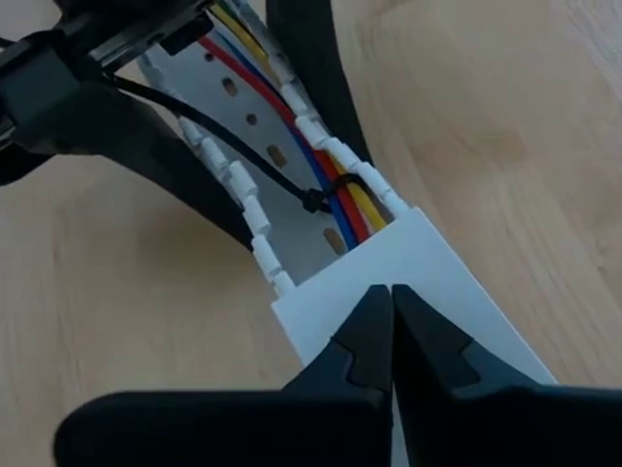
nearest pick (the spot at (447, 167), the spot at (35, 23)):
the spot at (447, 167)
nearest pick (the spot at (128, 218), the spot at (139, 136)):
the spot at (139, 136)
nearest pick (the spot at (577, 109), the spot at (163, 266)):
the spot at (577, 109)
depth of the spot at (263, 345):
15.6 centimetres
